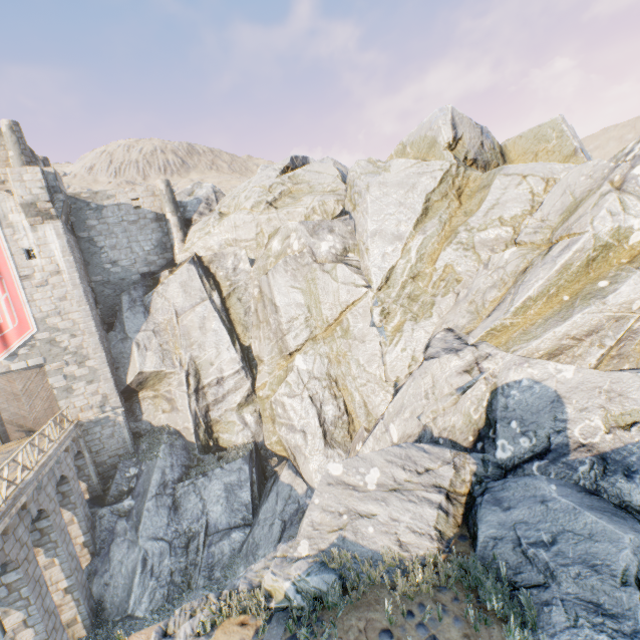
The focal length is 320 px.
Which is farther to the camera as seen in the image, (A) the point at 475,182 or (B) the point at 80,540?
(B) the point at 80,540

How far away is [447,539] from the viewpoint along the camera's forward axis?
20.4 feet

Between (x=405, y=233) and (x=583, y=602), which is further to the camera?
(x=405, y=233)

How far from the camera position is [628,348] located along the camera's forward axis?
795 cm

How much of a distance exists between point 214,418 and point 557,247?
19.1 metres

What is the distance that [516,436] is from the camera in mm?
7409

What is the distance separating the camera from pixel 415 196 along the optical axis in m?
15.9

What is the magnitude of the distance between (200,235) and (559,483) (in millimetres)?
23510

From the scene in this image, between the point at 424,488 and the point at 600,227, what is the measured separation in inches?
316

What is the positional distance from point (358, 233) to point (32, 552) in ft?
63.6

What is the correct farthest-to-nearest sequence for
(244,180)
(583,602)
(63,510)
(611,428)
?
(244,180)
(63,510)
(611,428)
(583,602)

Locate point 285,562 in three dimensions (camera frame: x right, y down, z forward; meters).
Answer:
(-0.68, 4.76, 6.31)

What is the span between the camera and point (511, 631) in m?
4.46

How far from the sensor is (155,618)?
46.4 feet

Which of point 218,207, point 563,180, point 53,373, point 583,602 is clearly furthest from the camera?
point 218,207

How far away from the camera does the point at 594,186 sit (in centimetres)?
1006

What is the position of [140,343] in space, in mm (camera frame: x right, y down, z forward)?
(-11853, 1549, 21231)

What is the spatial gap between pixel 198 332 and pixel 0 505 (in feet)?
39.2

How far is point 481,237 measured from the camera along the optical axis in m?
14.0

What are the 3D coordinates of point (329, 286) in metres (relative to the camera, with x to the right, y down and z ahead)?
(0.49, -1.77, 16.87)

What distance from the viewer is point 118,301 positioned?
22.8 meters

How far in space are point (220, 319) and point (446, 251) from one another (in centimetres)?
1424

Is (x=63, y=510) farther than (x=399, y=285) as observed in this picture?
Yes
